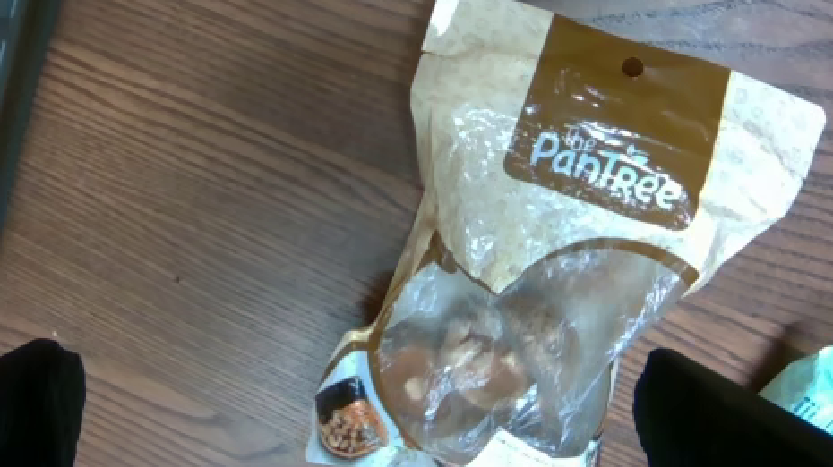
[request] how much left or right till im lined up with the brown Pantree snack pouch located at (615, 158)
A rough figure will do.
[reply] right 10 centimetres
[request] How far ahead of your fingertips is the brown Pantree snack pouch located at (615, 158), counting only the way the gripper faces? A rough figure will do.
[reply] about 12 centimetres
